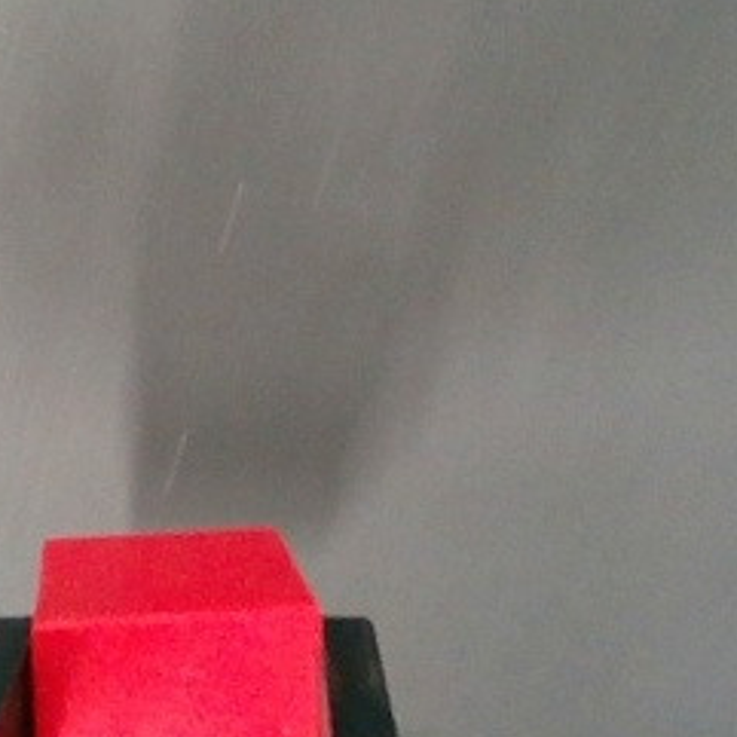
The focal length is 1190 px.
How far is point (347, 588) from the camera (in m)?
0.213
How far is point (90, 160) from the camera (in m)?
0.199
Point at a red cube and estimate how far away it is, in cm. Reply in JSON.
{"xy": [178, 646], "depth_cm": 13.1}
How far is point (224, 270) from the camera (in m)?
0.203
